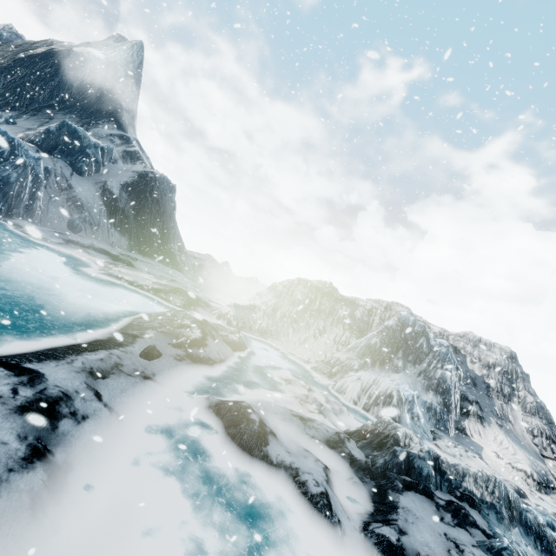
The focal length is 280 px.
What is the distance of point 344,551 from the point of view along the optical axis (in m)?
4.10

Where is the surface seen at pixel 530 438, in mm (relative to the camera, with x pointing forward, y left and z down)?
(14398, -13071, 8302)

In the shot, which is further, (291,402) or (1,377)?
(291,402)

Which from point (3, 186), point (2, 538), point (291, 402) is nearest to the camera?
point (2, 538)

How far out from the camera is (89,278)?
44.7 feet

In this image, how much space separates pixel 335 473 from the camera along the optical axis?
5.87 m

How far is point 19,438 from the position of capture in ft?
10.9

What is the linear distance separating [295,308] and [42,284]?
1374 centimetres

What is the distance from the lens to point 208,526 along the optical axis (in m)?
3.77

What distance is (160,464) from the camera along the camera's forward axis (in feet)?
14.4

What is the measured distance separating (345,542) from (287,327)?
14.3 metres

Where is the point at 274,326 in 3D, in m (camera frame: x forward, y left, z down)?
(18.03, 0.25, 3.13)

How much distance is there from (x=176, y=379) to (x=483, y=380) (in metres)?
18.2

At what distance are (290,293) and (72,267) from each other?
43.0ft

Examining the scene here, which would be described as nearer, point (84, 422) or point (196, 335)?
point (84, 422)

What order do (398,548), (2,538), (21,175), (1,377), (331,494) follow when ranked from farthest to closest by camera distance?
(21,175), (331,494), (398,548), (1,377), (2,538)

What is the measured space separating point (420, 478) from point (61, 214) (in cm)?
3029

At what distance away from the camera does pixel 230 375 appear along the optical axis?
9141 millimetres

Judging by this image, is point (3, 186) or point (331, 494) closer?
point (331, 494)

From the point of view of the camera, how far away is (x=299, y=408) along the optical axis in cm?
838

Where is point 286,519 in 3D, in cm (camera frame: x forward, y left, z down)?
(441, -13, 383)

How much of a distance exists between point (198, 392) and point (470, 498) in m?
6.38

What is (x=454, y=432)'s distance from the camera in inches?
517
